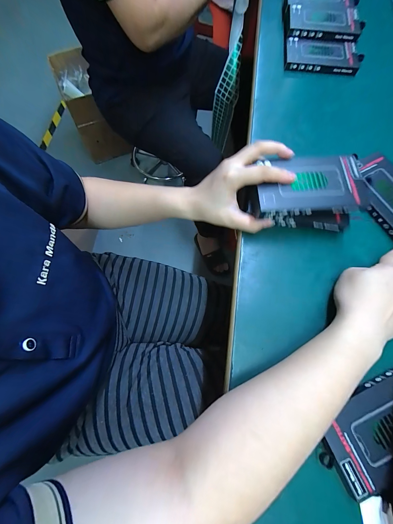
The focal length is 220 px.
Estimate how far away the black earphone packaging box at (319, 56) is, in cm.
42.9
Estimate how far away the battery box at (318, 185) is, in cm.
28.1
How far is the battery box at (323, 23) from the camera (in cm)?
44.2
